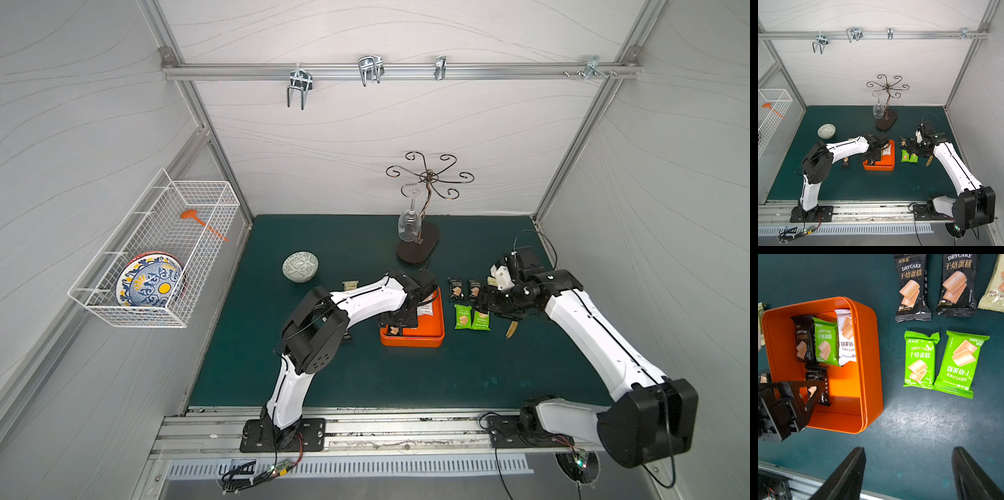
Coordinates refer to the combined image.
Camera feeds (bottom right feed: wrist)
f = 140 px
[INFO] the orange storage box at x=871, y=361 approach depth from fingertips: 15 cm.
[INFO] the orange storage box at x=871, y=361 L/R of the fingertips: Left.
